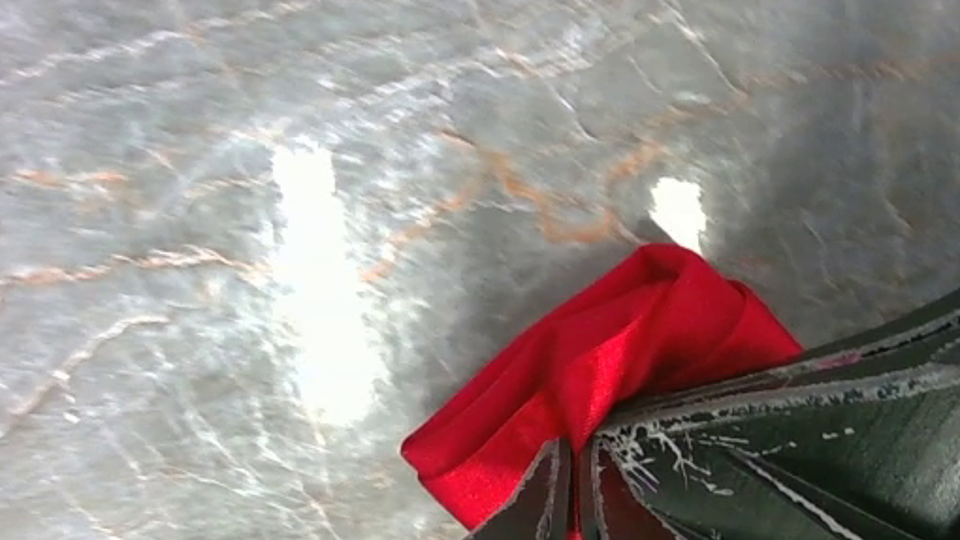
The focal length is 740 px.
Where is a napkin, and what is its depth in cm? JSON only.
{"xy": [593, 365], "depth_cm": 13.9}
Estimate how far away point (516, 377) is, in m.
0.152
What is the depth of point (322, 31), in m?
0.138
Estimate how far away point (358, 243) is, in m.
0.152
